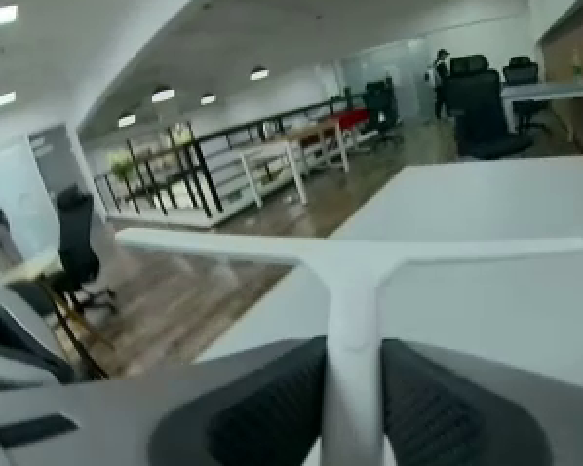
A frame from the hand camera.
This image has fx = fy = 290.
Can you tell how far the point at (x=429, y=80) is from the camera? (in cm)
459.0

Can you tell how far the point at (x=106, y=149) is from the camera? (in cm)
596.7

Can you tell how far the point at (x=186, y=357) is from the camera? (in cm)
163.1

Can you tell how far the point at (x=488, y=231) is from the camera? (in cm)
40.2

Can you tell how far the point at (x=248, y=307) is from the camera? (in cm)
186.9

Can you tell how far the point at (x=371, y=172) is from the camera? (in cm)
362.1

